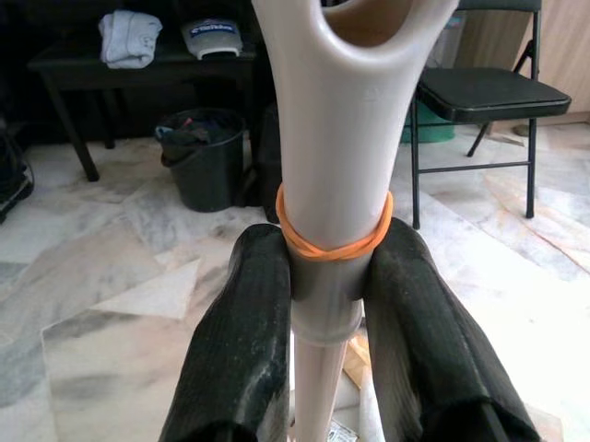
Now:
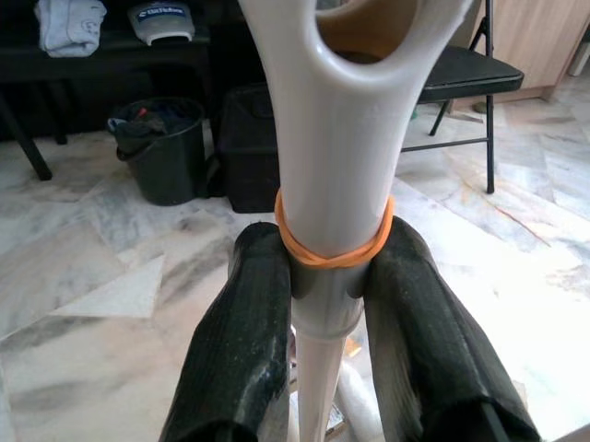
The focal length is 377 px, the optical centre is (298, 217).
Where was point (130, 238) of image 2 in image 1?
[168, 241]
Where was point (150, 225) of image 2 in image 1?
[188, 229]
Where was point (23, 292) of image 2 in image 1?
[68, 285]
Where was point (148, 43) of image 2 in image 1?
[199, 57]
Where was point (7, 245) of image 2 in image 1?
[56, 240]
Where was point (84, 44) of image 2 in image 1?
[140, 57]
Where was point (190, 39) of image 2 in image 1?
[237, 54]
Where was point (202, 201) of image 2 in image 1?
[238, 209]
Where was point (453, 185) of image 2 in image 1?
[490, 208]
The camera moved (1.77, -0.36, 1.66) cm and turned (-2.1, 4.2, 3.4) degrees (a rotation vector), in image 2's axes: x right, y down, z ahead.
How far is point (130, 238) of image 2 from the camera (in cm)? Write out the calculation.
Match in image 1: (168, 241)
Lens distortion: small
Without the rotation = (168, 241) rotated by (2.1, -4.2, -3.4) degrees = (138, 236)
Disparity in x = 138 - 130 = 8 px, too small to triangulate
Depth by eye ≈ 113.3 cm
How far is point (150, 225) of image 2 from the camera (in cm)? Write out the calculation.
Match in image 1: (188, 229)
Lens distortion: small
Without the rotation = (188, 229) rotated by (2.1, -4.2, -3.4) degrees = (158, 223)
Disparity in x = 158 - 150 = 8 px, too small to triangulate
Depth by eye ≈ 118.0 cm
